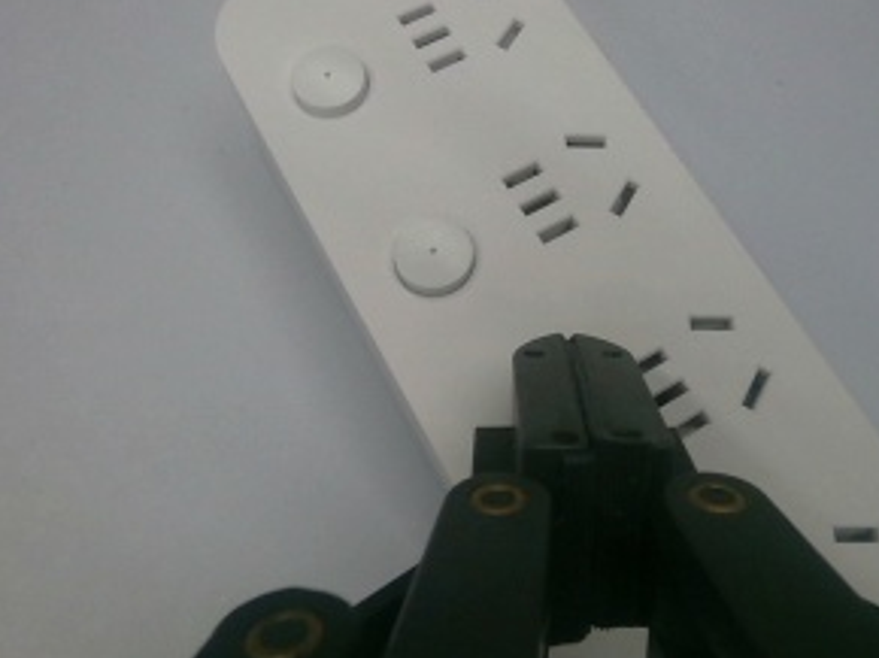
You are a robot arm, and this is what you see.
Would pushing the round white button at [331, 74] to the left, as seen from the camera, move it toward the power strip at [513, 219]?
no
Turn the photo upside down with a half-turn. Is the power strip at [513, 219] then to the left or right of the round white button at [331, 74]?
left
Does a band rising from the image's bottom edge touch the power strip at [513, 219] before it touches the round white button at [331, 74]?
yes
